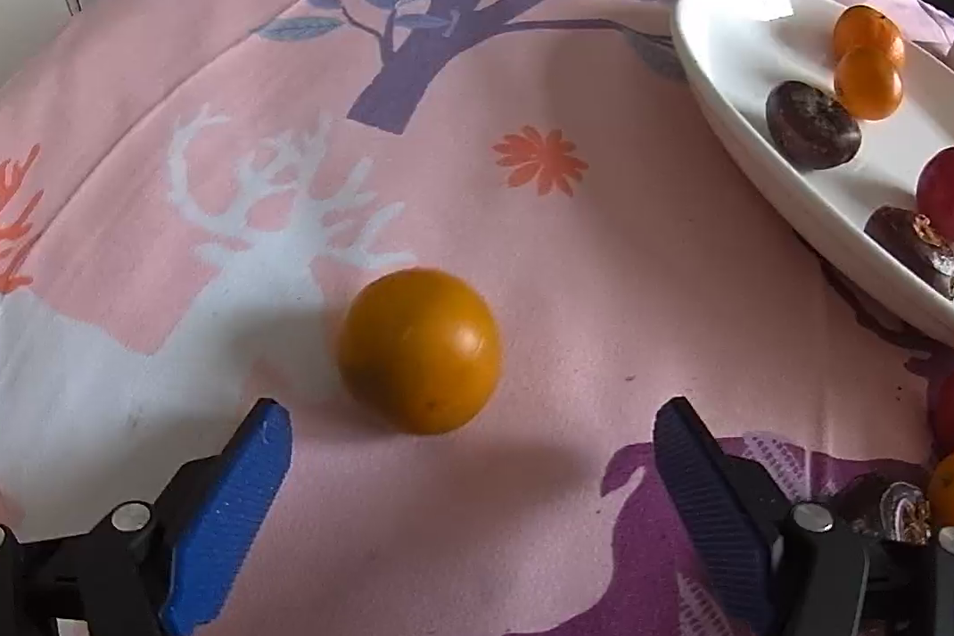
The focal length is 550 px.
### To place the orange near <422, 355> at the white plate near <744, 33>, which direction across the image would it travel, left or right?
A. right
B. left
A. right

### Relative position in the image: is the orange near <422, 355> right or left of the dark fruit near <813, 129>?
A. right
B. left
B. left

### Is the orange near <422, 355> too wide for the robot's fingers, which open to 0.8 inches?
A. No
B. Yes
B. Yes

### The orange near <422, 355> stays put; to reach it, must the white plate near <744, 33> move farther from the camera or closer to it?
A. closer
B. farther
A. closer

### If a person carried the dark fruit near <813, 129> to the orange near <422, 355>, would they be moving it farther from the camera or closer to the camera?
A. farther
B. closer
B. closer

### The orange near <422, 355> stays where it is. Does the white plate near <744, 33> need to move up or down in the image to get there?
A. up
B. down
B. down

### Does the white plate near <744, 33> need to move down or up in the image so that it reaches the dark fruit near <813, 129>?
A. down
B. up
A. down

